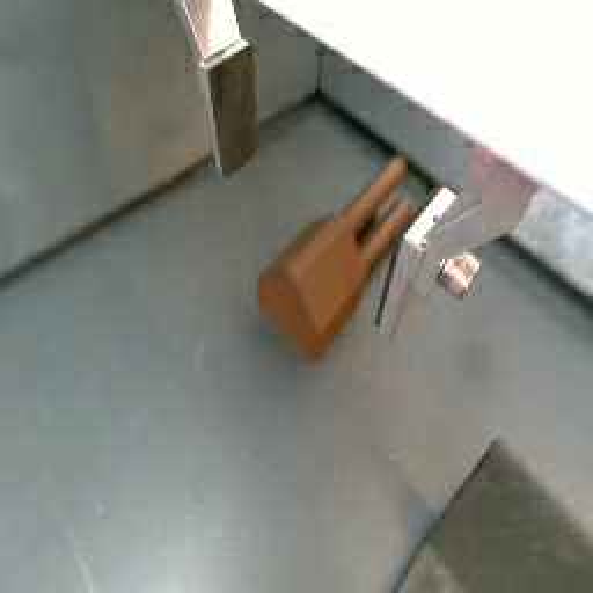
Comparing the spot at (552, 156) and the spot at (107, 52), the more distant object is the spot at (107, 52).
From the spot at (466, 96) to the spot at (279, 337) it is 0.138 meters.
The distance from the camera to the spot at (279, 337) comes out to 0.189 meters.
